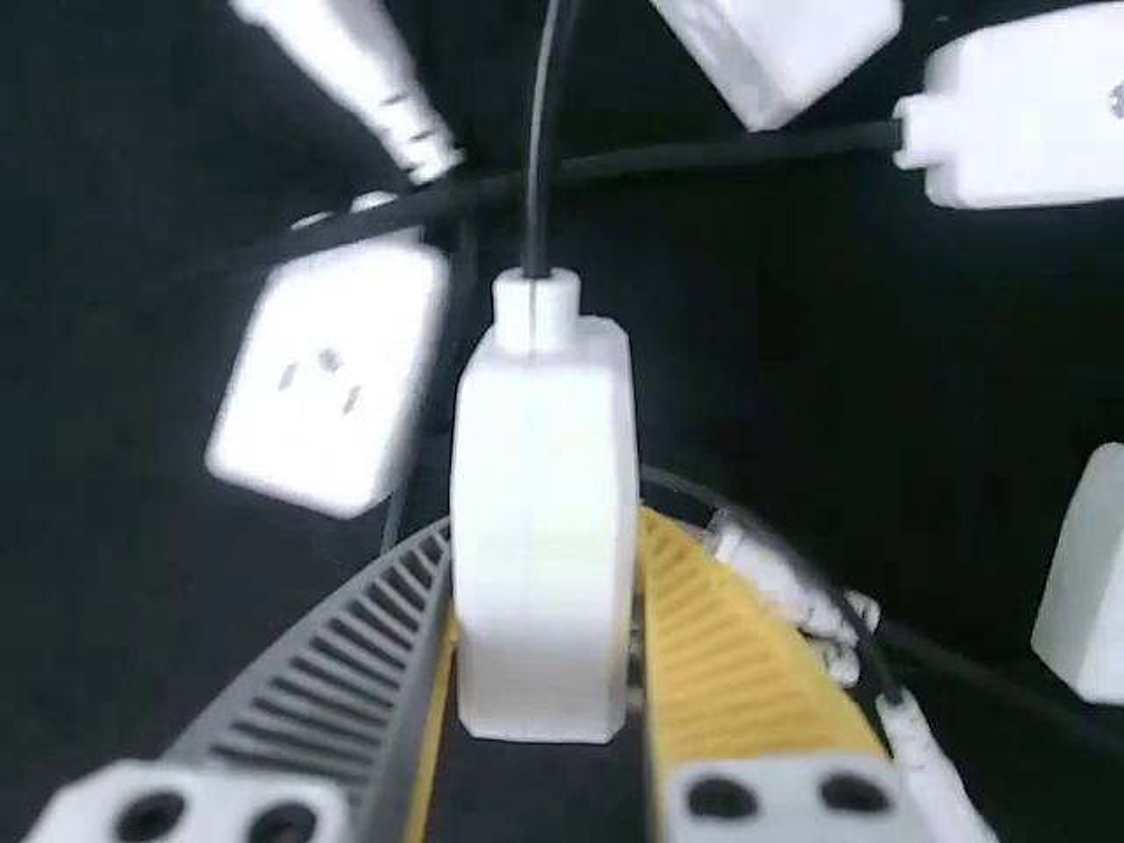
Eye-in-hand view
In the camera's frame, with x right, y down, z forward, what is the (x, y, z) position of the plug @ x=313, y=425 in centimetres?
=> (-3.9, 0.2, 13.7)
